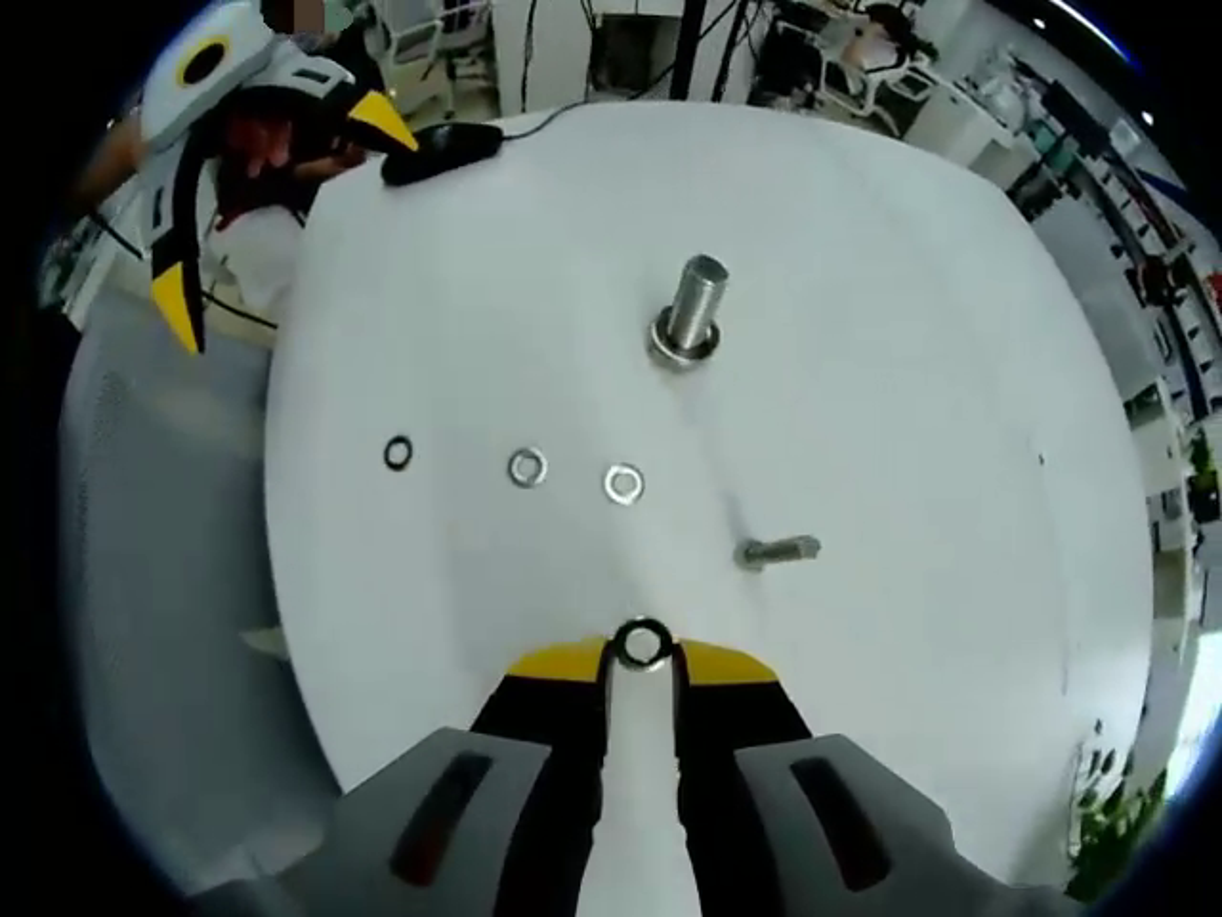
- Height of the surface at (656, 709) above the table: 0 millimetres.
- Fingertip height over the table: 52 millimetres.
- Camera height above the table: 188 millimetres.
